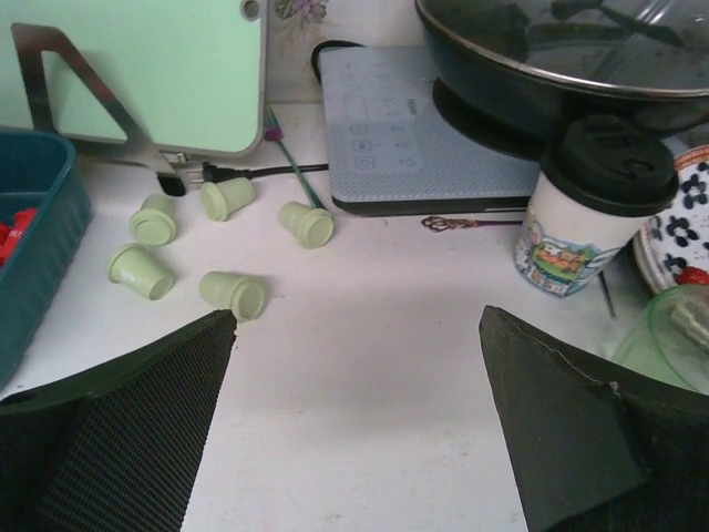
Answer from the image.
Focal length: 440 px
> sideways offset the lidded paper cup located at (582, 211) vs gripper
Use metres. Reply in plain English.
Roughly 0.154 metres right.
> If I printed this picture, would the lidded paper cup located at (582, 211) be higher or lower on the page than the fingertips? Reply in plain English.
In the picture, the lidded paper cup located at (582, 211) appears higher than the fingertips.
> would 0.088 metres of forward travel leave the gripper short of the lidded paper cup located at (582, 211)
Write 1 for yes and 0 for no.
1
